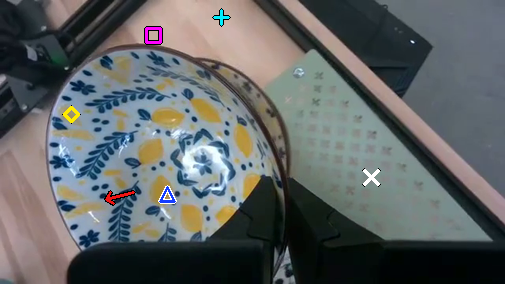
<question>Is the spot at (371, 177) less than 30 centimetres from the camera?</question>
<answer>yep</answer>
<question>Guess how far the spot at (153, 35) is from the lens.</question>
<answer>The z-distance from the camera to the spot at (153, 35) is 43.2 centimetres.</answer>
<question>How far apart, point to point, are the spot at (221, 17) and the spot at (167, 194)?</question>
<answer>The direct distance between the spot at (221, 17) and the spot at (167, 194) works out to 34.0 centimetres.</answer>
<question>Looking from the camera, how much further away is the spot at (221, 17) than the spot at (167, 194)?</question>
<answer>Behind the spot at (167, 194), at a greater camera distance, sits the spot at (221, 17), by 25.1 centimetres.</answer>
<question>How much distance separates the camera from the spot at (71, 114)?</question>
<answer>The estimated depth of the spot at (71, 114) from the camera is 13.2 centimetres.</answer>
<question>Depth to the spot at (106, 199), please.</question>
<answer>The spot at (106, 199) sits 14.6 centimetres from the camera.</answer>
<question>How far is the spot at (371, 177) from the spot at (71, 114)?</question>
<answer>As the crow flies, the spot at (371, 177) to the spot at (71, 114) is 19.3 centimetres.</answer>
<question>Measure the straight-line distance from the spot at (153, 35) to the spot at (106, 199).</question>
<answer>The segment joining the spot at (153, 35) and the spot at (106, 199) has a length of 36.9 centimetres.</answer>
